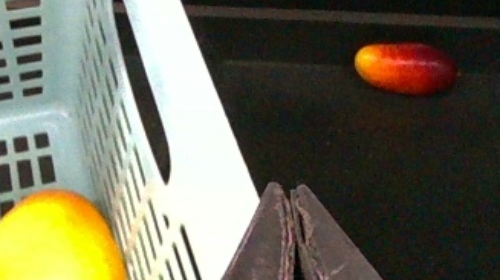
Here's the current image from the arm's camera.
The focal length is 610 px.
Dragging both straight at the camera, does the red-yellow fruit at (405,68) reach it after the mango?
A: no
B: yes
B: yes

A gripper sweeps horizontally across the image from the right edge to the left edge. Which does it pass first, the red-yellow fruit at (405,68) or the mango?
A: the mango
B: the red-yellow fruit
B: the red-yellow fruit

With x growing to the right, is centre_x minus the red-yellow fruit at (405,68)'s x greater than zero?
A: yes
B: no
B: no

For a person standing where the camera is and facing the same way, which hand, right or left, is farther from the mango?
A: left
B: right
B: right

If pixel size alone were used to judge real size, would that method overestimate or underestimate the red-yellow fruit at (405,68) relative to the mango?
A: overestimate
B: underestimate
B: underestimate

